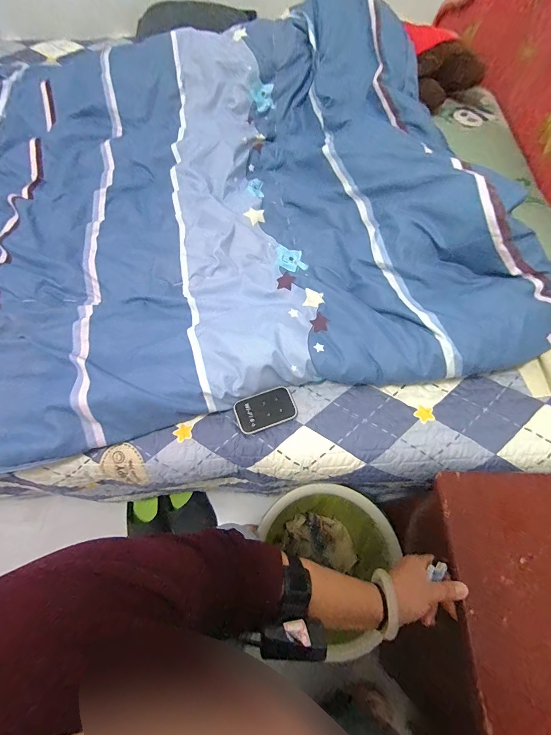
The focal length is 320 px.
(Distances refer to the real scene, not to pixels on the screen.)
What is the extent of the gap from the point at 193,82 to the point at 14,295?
2.375 feet

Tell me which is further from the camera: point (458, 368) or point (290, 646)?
point (458, 368)

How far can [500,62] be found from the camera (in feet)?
2.753

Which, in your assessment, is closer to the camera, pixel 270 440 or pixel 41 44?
pixel 270 440

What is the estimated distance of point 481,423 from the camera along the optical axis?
0.533 m

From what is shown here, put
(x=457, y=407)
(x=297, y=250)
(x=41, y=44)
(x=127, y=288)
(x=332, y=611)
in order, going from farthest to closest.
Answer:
(x=41, y=44) → (x=297, y=250) → (x=127, y=288) → (x=457, y=407) → (x=332, y=611)

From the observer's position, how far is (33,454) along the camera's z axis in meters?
0.485

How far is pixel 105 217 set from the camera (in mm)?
716

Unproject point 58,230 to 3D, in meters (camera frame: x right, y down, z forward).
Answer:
(-0.454, -0.286, 0.671)

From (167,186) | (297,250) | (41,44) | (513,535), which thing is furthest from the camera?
(41,44)

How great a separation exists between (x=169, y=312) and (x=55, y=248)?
0.288 meters

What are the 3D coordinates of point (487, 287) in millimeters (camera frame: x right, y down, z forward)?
(351, -132, 531)

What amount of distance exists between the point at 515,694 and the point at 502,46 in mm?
1330

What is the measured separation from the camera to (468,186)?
0.498 m

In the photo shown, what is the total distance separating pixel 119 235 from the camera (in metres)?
0.691

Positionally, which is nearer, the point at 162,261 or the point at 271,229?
the point at 162,261

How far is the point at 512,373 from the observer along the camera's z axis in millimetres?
567

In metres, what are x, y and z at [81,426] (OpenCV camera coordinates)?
(-0.296, 0.090, 0.489)

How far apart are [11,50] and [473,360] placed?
1781mm

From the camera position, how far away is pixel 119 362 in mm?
532

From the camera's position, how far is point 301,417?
1.770 feet

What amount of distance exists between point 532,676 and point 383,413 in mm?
352

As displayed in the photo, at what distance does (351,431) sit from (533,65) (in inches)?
36.62
